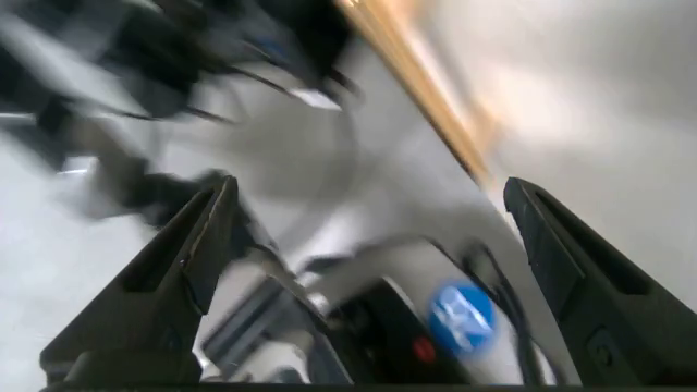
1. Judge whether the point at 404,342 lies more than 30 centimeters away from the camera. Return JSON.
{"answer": true}
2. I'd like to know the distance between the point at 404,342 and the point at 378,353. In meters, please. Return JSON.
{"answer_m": 0.066}
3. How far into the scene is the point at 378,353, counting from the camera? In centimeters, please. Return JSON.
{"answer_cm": 74.1}
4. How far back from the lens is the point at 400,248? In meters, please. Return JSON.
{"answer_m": 0.790}
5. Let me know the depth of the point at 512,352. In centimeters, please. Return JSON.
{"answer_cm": 62.2}
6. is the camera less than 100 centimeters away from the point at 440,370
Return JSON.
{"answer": true}
